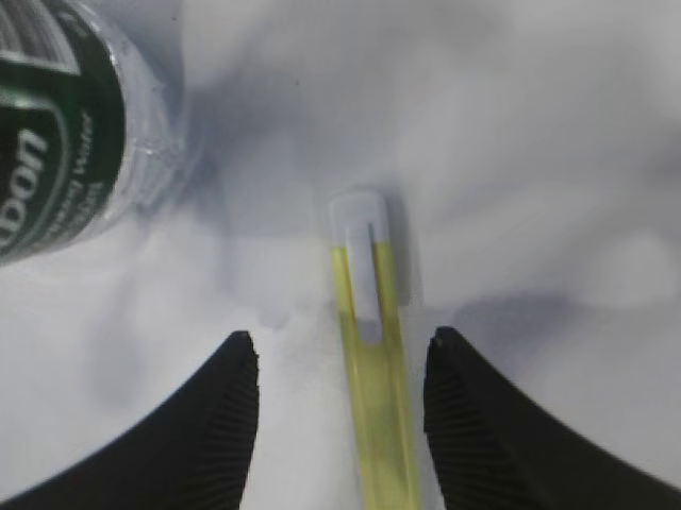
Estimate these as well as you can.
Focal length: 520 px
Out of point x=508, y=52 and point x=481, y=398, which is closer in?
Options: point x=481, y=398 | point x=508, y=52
point x=481, y=398
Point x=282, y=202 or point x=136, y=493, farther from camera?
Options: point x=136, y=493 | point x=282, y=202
point x=282, y=202
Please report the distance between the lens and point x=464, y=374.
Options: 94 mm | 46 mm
94 mm
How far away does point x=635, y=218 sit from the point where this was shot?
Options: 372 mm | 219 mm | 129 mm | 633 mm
129 mm
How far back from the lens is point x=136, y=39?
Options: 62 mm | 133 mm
133 mm
